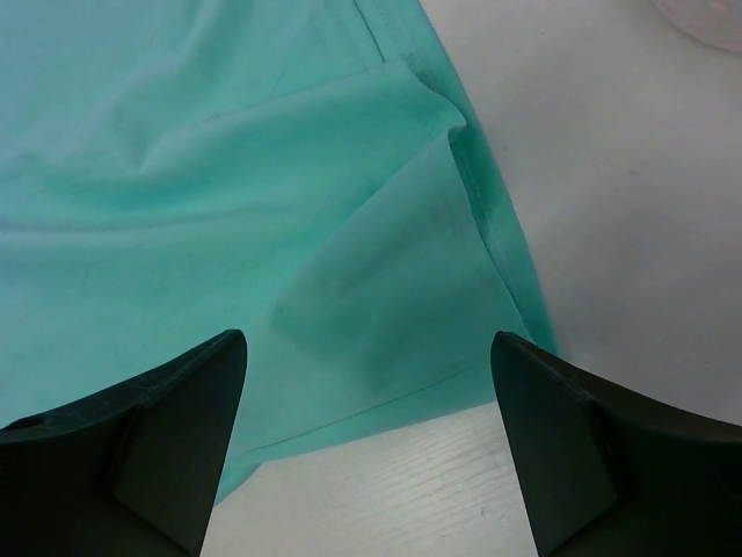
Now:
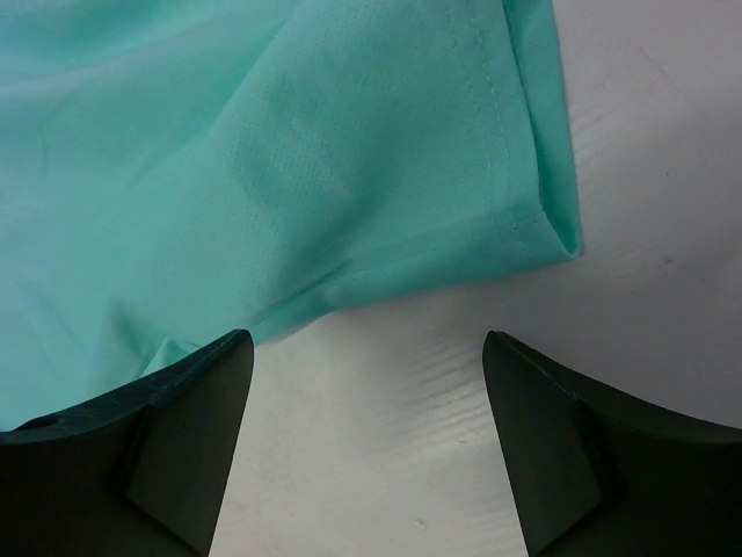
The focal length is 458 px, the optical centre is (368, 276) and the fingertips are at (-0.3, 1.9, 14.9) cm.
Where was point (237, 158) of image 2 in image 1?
[275, 319]
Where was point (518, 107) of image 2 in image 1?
[488, 272]
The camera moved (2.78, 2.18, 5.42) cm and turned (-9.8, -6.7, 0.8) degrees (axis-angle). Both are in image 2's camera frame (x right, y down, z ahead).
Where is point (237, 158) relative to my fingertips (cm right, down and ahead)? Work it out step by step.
Same point in image 1: (275, 319)
Lens distortion: small
With the camera's turn undone = (275, 319) rotated by (9.8, 6.7, -0.8) degrees = (330, 241)
Parallax in x = 330 - 237 = 93 px
Pixels from centre = 330 - 368 = -38 px
Depth = (focal length · move right - pixels from centre · move ahead) / parallax = (458 · 2.78 - (-38) · 5.42) / 93 = (1273.24 - (-205.96)) / 93 = 1479.2 / 93 = 15.9 cm
Right of the camera = (x - centre x) · depth / focal length = (237 - 368) · 15.9 / 458 = -4.5 cm
Down from the camera = (y - centre y) · depth / focal length = (158 - 276) · 15.9 / 458 = -4.1 cm
From the fingertips = (right, down, depth) - fingertips = (-4.5, -4.1, 15.9) - (-0.3, 1.9, 14.9) = (-4.2, -6.0, 1.0) cm
Between the fingers? no
